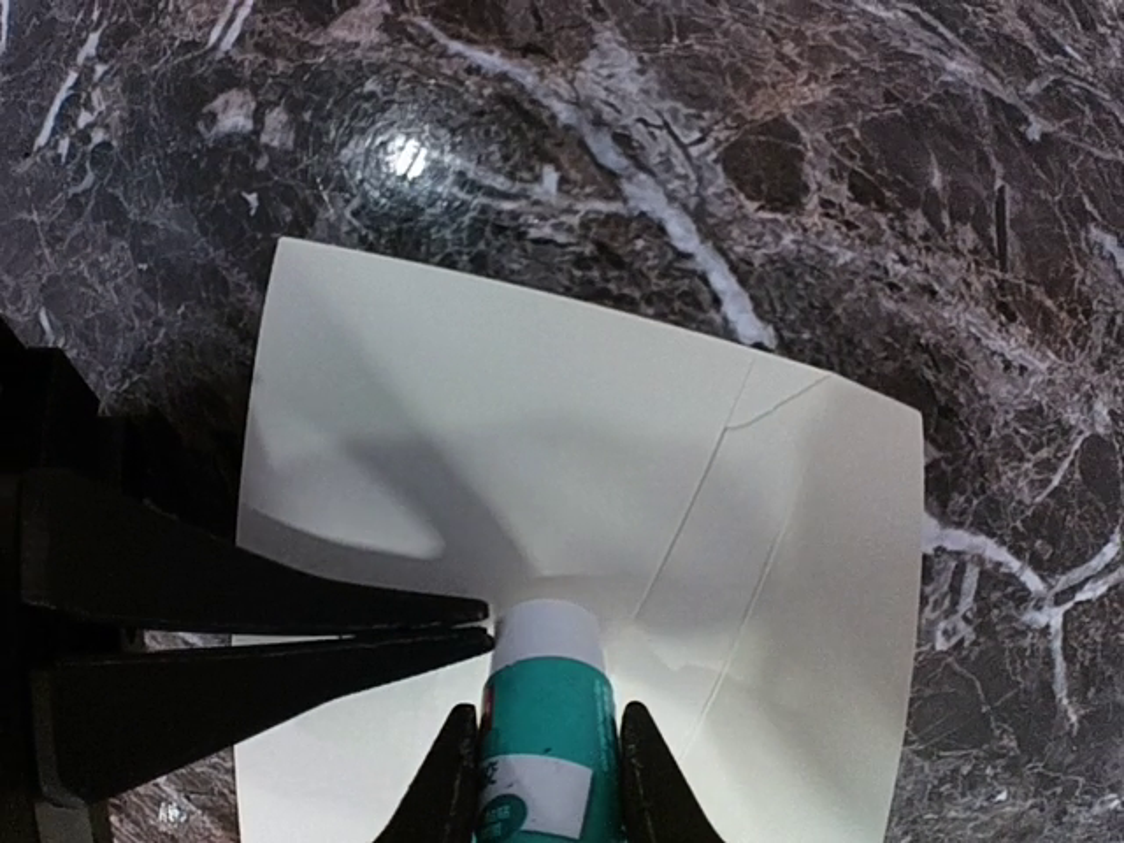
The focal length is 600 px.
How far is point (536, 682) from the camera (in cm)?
8.9
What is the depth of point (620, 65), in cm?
9.5
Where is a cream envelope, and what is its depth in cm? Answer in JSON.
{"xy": [529, 443], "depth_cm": 11.0}
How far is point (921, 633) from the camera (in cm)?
10.5
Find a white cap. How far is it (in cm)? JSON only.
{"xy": [536, 627], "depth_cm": 10.2}
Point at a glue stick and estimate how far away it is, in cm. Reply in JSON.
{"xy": [548, 729], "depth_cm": 8.0}
